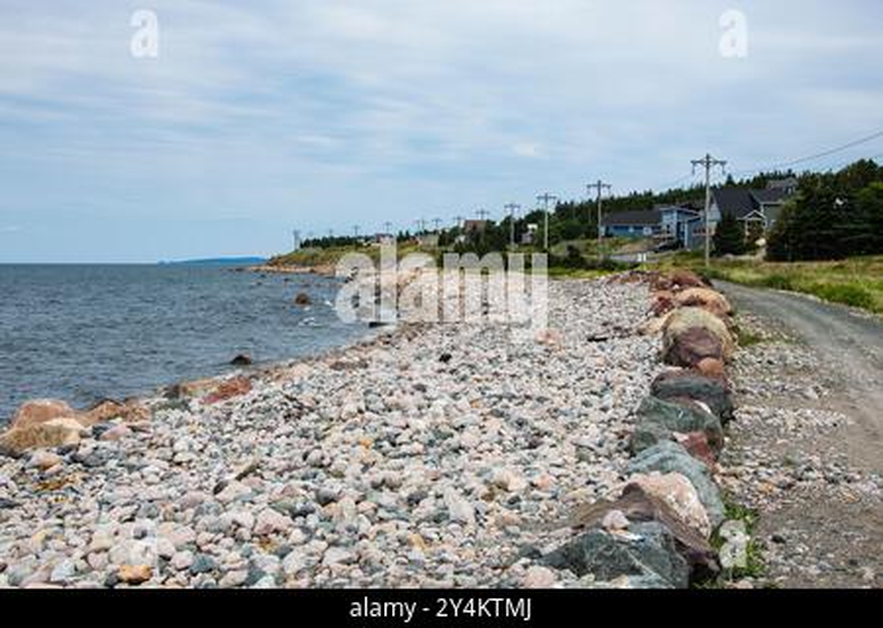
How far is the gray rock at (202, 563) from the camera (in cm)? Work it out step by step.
Opposite edges: (190, 565), (218, 565)
True span ≈ 27.6 cm
Apparent span = 218 - 190 = 28 px
Focal length ≈ 830 px
Depth = focal length × true span / apparent span = 830 × 27.6 / 28 = 818.1 cm
